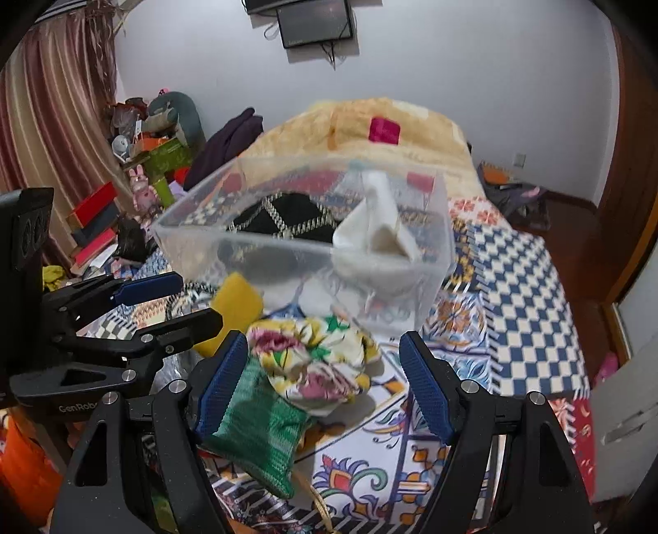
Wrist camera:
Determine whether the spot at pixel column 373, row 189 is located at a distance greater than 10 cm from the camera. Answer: yes
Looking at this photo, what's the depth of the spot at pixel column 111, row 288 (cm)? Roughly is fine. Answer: about 14 cm
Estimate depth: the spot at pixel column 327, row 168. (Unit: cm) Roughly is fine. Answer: about 28 cm
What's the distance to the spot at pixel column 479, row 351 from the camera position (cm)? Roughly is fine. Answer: about 17 cm
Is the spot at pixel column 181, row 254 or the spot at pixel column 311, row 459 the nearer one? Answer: the spot at pixel column 311, row 459
